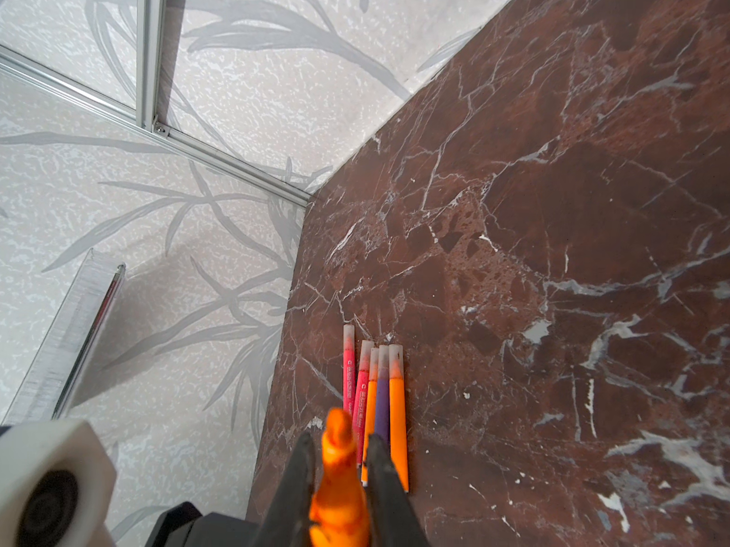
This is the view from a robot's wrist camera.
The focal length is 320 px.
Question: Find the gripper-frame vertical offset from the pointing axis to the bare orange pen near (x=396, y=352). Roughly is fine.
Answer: Down 6 in.

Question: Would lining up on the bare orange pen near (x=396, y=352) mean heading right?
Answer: yes

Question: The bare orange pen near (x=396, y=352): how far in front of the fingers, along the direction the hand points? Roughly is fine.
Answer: Approx. 8 in.

